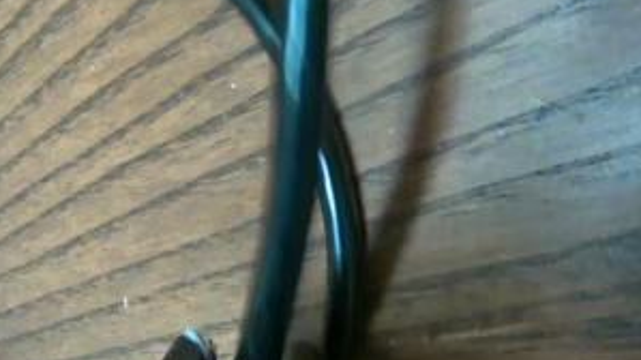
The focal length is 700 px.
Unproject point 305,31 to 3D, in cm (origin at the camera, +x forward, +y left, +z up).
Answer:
(8.6, 0.2, 1.9)

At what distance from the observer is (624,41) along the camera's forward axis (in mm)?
74

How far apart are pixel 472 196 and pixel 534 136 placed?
0.036 feet

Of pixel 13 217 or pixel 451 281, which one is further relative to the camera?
pixel 13 217

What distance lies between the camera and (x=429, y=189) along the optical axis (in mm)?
91

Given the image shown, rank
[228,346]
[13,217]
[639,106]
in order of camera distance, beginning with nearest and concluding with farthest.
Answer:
[639,106] → [228,346] → [13,217]

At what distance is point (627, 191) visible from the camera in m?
0.078

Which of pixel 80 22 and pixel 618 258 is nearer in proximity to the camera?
pixel 618 258

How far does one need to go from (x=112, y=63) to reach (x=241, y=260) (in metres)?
0.042

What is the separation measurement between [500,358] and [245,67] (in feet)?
0.172

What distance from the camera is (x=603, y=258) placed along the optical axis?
0.081 metres

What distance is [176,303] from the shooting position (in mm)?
122

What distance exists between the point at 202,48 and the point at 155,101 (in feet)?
0.048

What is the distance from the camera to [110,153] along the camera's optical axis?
4.86 inches

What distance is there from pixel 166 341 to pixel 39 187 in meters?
0.042

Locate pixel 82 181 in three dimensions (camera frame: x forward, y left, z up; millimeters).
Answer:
(130, 46, 0)

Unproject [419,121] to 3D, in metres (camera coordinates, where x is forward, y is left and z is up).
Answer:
(0.089, -0.012, 0.008)

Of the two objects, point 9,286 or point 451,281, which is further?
point 9,286

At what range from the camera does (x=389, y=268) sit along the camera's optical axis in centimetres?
9.7

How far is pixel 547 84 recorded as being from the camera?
8.0cm

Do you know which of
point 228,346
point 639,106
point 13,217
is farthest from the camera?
point 13,217

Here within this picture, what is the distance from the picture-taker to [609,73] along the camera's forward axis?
7.6cm

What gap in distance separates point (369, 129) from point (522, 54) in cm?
2.2
